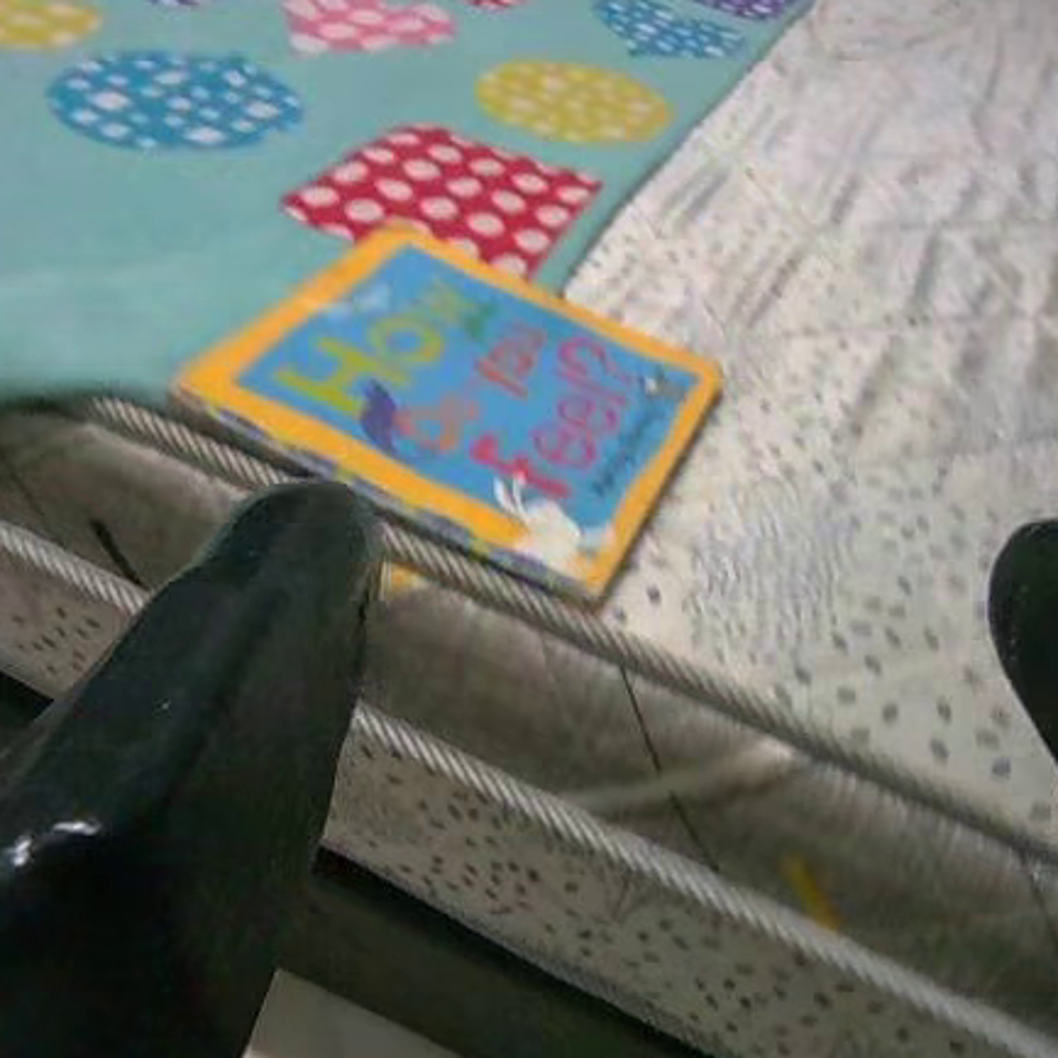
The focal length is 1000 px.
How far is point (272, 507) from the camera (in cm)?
9.0
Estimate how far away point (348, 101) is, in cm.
61.7
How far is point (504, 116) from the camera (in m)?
0.642
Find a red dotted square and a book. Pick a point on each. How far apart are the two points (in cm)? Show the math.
Red dotted square: at (499, 204), depth ≈ 56.0 cm
Book: at (504, 416), depth ≈ 42.6 cm
Offset across the image ≈ 13.0 cm
Depth offset = 56.0 - 42.6 = 13.4 cm
Distance = √(offset across the image² + depth offset²) = √(13.0² + 13.4²) = 18.7 cm
